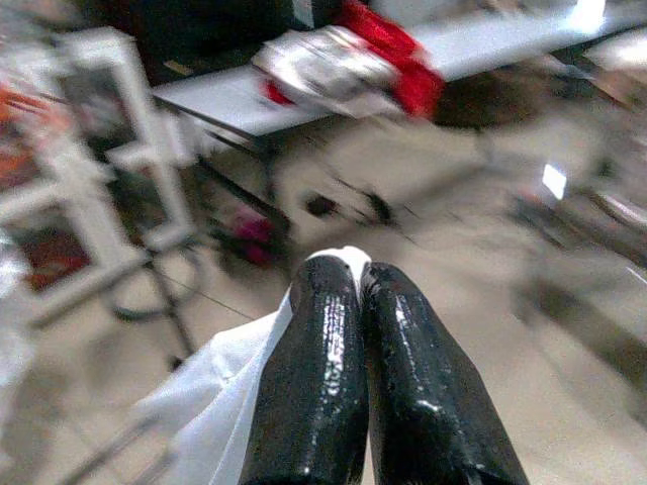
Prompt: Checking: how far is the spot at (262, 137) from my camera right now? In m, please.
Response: 0.72 m

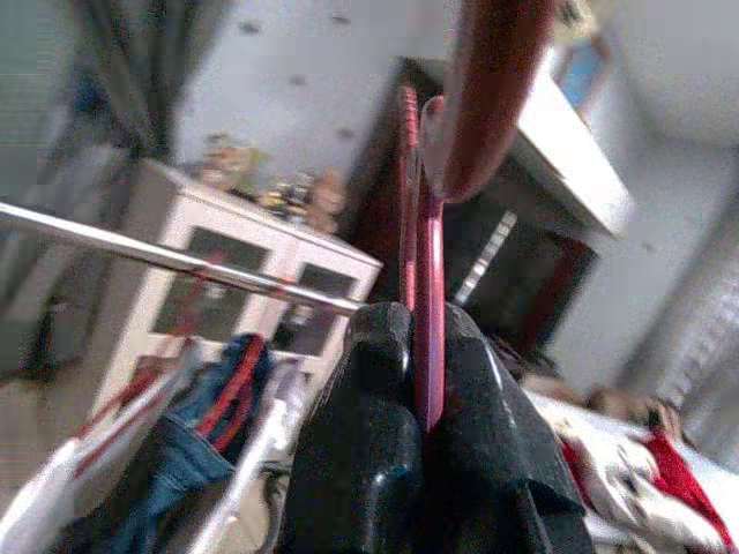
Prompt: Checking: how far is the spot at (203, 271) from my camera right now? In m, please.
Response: 0.42 m

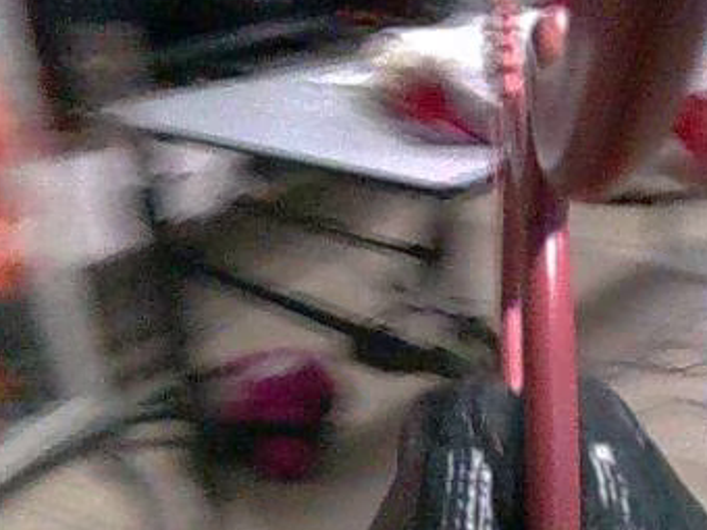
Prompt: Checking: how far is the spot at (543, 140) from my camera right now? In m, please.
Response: 0.06 m

